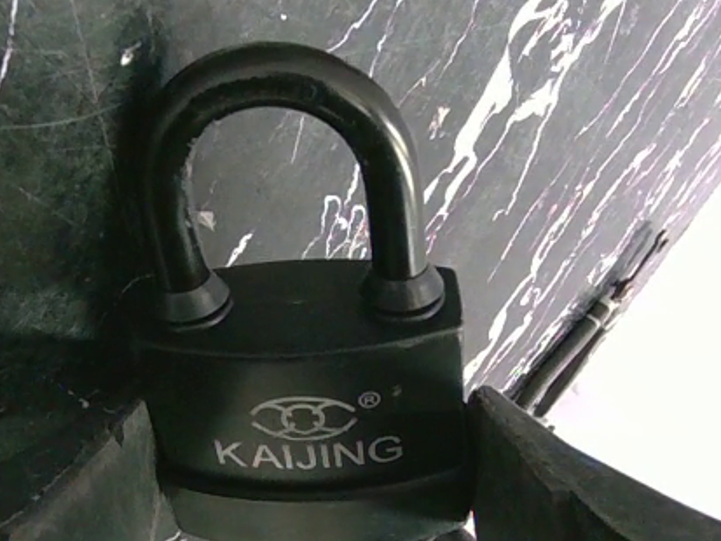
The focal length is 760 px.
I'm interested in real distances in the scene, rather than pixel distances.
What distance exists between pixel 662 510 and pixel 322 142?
0.09m

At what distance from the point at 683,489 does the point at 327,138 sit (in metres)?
0.65

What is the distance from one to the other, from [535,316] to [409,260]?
0.29 m

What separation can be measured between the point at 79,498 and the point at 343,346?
0.04 metres

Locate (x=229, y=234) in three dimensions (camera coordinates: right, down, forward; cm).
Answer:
(-2.4, -0.6, 13.8)

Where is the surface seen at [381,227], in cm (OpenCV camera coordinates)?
(0.3, -0.6, 10.9)

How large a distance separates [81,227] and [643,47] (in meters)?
0.22

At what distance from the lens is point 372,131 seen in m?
0.10

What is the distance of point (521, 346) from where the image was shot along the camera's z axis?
0.41 metres

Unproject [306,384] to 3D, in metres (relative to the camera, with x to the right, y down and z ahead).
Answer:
(-0.008, 0.017, 0.114)

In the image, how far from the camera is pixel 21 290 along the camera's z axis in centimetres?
10.5

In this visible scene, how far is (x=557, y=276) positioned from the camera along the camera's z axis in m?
0.37

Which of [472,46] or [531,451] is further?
[472,46]

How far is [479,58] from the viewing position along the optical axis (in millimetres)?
173

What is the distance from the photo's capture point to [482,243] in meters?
0.25

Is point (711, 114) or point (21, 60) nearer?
point (21, 60)

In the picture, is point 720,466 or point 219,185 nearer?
point 219,185

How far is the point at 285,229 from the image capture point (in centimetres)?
15.1

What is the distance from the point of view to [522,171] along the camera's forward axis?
9.52 inches

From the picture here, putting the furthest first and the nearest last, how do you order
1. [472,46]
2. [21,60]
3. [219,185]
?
[472,46] → [219,185] → [21,60]

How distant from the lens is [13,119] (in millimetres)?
88

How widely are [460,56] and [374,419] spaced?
8.5 centimetres

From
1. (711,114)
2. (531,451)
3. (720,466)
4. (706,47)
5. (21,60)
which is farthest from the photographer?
(720,466)
